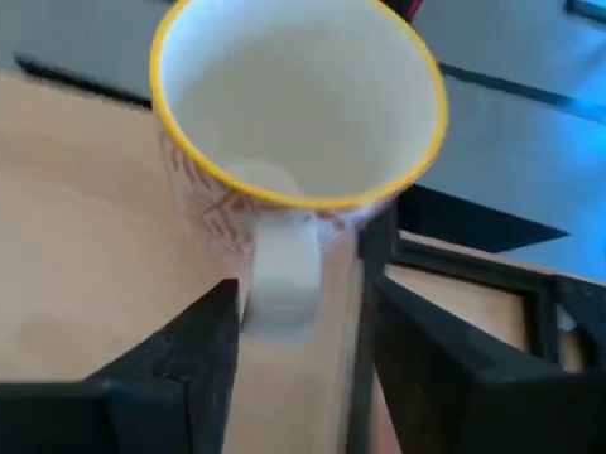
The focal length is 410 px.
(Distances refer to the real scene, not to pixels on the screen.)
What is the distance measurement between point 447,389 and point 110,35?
152.4 cm

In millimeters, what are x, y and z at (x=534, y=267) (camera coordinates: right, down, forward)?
(216, 38, 404)

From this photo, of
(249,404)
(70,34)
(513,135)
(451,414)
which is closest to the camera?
(451,414)

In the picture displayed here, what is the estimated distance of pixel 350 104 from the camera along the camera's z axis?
0.145 m

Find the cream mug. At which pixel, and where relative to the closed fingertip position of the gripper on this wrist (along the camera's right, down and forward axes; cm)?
(294, 126), offset (-0.3, -5.7, 4.6)

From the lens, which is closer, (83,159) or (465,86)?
(83,159)

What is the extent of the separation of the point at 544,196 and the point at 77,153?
1706 mm

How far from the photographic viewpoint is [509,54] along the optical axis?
1.839 metres

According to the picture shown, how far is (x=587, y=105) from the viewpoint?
1.832m

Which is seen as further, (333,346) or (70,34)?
(70,34)

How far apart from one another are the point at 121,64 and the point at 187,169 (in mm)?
1367

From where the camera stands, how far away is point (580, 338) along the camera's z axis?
387 mm

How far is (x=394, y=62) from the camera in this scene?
5.22 inches

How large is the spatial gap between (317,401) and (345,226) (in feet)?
0.329

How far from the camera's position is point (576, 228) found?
1556 millimetres

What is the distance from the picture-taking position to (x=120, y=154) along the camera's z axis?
0.198 metres

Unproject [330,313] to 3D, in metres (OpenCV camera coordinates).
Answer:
(0.012, 0.041, 0.196)

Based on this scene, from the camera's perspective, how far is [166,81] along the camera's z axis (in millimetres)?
109
